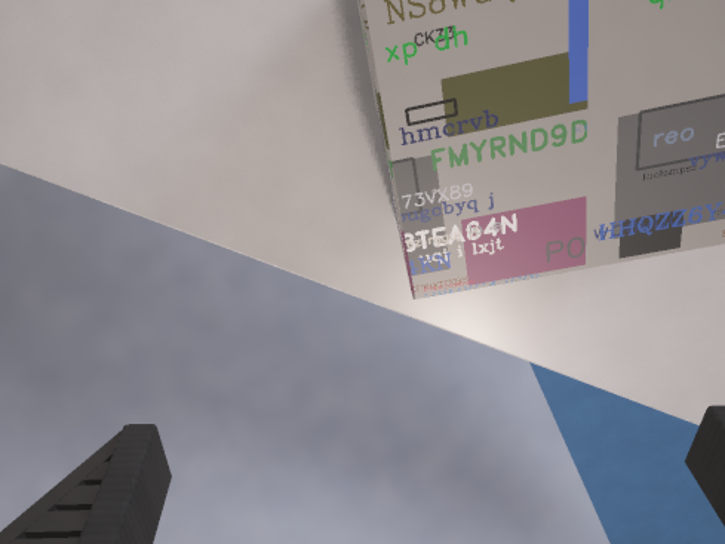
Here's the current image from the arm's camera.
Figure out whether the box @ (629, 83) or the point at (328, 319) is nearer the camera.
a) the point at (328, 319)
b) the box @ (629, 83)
b) the box @ (629, 83)

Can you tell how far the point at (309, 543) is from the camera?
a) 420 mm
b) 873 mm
a) 420 mm

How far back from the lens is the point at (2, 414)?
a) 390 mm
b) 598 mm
a) 390 mm

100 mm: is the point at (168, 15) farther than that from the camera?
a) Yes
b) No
a) Yes

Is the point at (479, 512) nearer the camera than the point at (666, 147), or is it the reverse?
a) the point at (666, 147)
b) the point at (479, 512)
a) the point at (666, 147)

